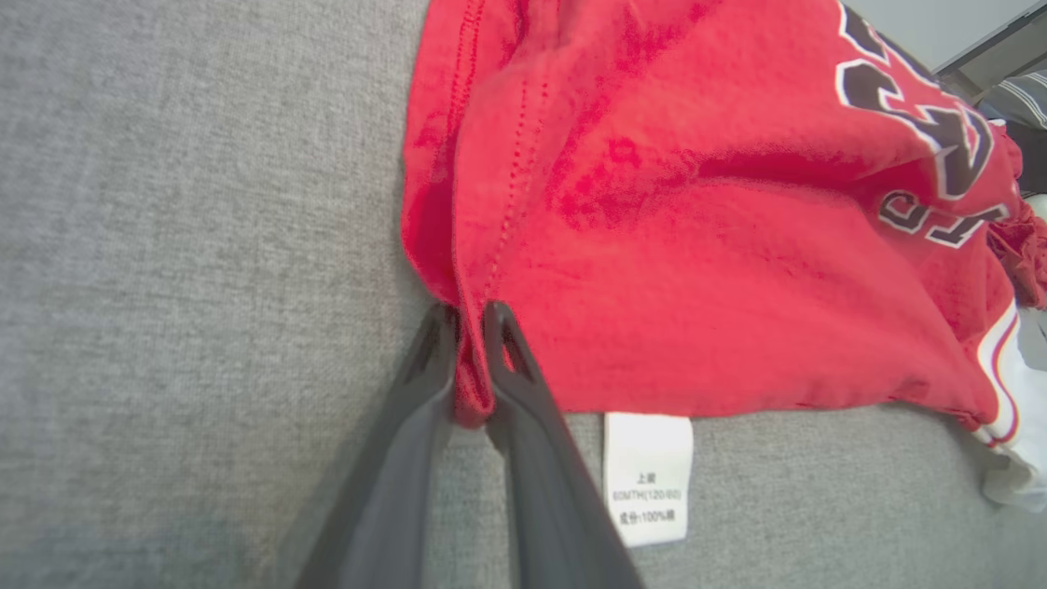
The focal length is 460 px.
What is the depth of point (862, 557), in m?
0.15
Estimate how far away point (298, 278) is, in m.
0.09
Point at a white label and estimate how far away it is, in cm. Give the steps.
Location: (645, 479)
Endpoints: (645, 545), (649, 414)
Apparent span = sqrt((649 - 645)^2 + (545 - 414)^2) = 131 px
Actual span: about 3.2 cm
Depth = focal length * actual span / apparent span = 460 * 3.2 / 131 = 11.2 cm
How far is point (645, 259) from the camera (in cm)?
13.6
